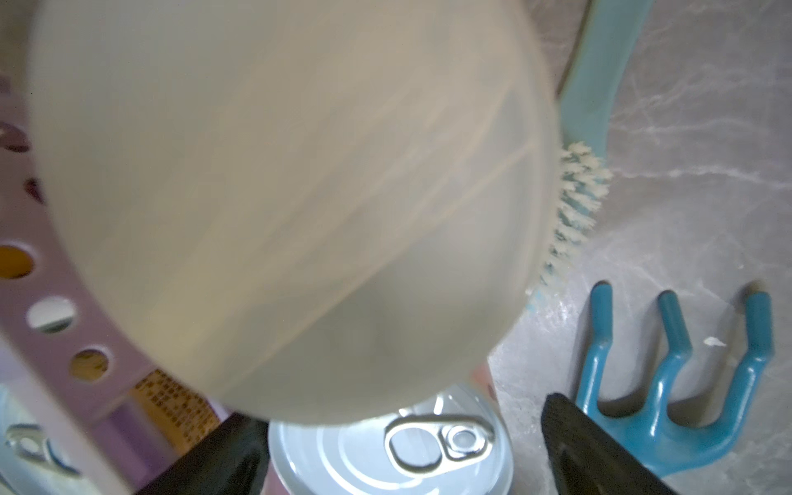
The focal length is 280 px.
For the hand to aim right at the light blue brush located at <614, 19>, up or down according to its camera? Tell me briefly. Up, as the camera sees it.
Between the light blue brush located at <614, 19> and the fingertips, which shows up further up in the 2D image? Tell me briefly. In the 2D image, the light blue brush located at <614, 19> appears further up.
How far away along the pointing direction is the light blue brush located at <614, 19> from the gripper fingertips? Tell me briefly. 6.1 cm forward.
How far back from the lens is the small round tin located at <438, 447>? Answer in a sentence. The small round tin located at <438, 447> sits about 8.9 cm away.
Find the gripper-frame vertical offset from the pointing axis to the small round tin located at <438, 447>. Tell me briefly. Around 0.5 cm down, I think.
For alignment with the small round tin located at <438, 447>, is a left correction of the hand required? No
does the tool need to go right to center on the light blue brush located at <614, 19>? Yes
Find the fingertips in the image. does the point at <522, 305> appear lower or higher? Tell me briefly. The point at <522, 305> is higher in the image.
